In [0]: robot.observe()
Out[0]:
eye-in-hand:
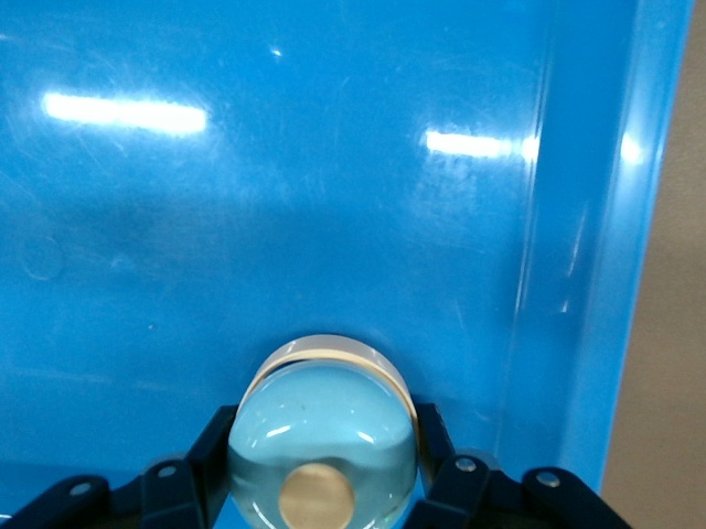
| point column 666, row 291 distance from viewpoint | 0.151 metres |
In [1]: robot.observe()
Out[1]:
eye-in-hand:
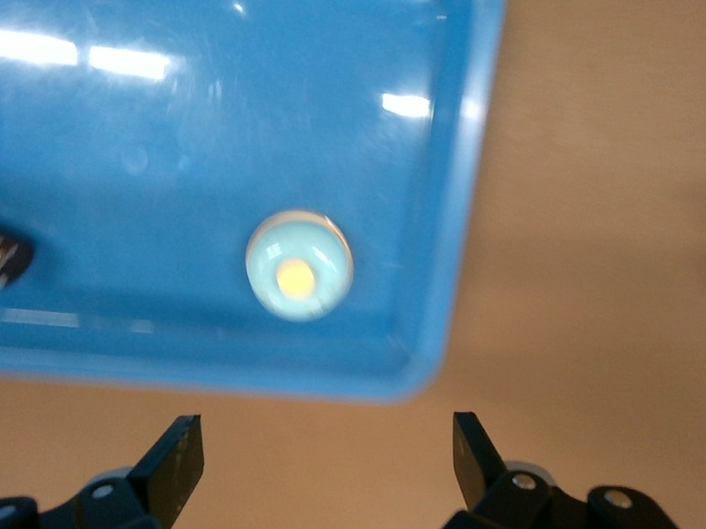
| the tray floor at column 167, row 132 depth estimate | 0.252 metres |
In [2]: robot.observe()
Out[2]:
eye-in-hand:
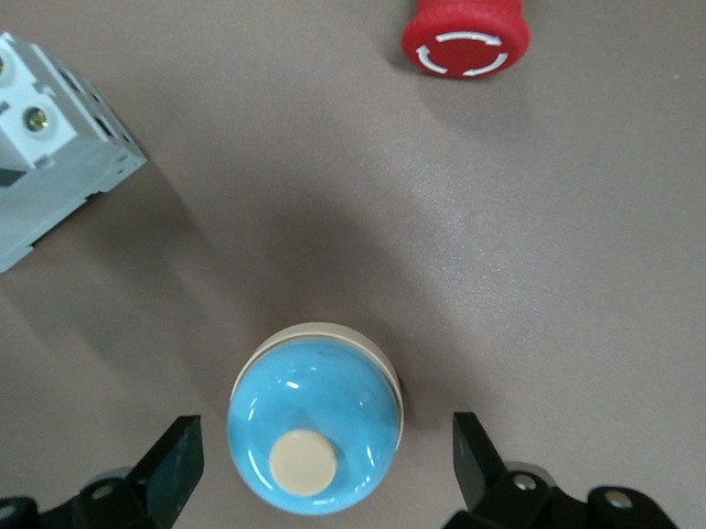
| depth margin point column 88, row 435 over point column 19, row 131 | 0.054 metres |
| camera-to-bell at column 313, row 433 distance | 0.125 metres |
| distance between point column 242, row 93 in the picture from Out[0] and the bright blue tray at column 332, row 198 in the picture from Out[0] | 0.046 metres |
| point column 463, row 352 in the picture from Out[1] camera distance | 0.300 metres |
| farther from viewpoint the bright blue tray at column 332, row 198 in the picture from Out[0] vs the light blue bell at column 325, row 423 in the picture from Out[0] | The bright blue tray |
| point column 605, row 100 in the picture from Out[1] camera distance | 0.263 metres |
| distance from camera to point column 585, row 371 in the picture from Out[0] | 0.125 metres |
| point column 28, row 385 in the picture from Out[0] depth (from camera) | 0.164 metres |
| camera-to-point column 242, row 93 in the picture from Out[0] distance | 0.143 metres |
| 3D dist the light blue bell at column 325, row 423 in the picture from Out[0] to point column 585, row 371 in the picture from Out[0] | 0.077 metres |
